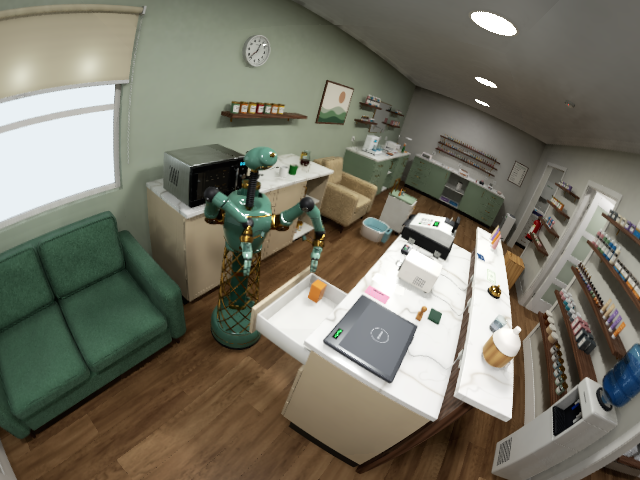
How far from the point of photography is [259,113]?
2.30m

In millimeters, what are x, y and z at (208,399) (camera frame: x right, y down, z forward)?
(-719, 1028, 1461)

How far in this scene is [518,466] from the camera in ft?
3.54

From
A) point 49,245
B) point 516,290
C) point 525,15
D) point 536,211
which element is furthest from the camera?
point 536,211

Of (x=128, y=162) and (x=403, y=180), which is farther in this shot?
(x=403, y=180)

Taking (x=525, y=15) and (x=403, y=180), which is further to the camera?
(x=403, y=180)

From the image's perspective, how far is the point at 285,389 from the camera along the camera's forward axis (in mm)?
1689

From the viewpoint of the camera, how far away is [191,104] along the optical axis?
1.78 m

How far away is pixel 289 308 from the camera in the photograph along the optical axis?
4.587 ft

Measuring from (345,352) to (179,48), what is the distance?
211.8 centimetres

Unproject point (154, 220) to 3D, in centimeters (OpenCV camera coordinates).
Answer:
(-128.8, -15.2, 186.6)

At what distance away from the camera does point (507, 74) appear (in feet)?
6.40

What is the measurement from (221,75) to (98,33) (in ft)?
3.58

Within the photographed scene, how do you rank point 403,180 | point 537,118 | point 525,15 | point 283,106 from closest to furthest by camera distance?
point 525,15
point 283,106
point 537,118
point 403,180

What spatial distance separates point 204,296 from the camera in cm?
219.9

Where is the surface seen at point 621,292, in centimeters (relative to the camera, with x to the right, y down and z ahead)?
(244.2, 42.5, 121.4)

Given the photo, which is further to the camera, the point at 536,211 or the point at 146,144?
the point at 536,211

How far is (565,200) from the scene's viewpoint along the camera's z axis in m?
3.00

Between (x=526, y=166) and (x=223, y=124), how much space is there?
22.234 feet

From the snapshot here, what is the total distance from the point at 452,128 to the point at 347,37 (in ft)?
14.27

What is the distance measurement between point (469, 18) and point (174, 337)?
292.7 cm

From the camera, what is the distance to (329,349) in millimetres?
1024

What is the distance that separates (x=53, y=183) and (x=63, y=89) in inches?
24.24
